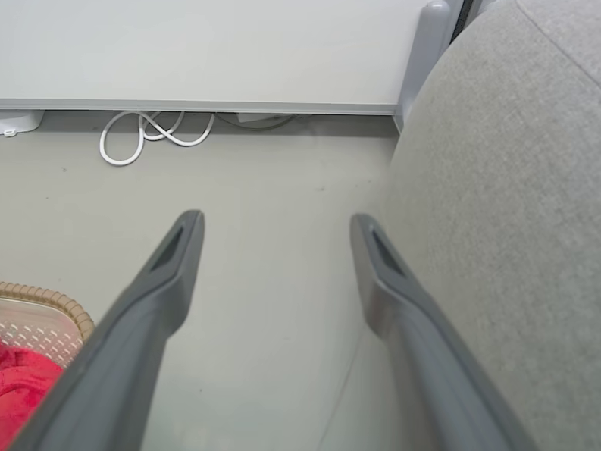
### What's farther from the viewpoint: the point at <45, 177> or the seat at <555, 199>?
The point at <45, 177>.

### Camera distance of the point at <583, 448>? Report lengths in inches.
4.6 in.

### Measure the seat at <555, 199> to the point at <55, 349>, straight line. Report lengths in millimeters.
385 mm.

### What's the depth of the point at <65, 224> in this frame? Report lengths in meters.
0.516 m.

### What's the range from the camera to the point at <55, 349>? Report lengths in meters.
0.323 m.

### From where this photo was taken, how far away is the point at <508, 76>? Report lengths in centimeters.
20.4 cm.

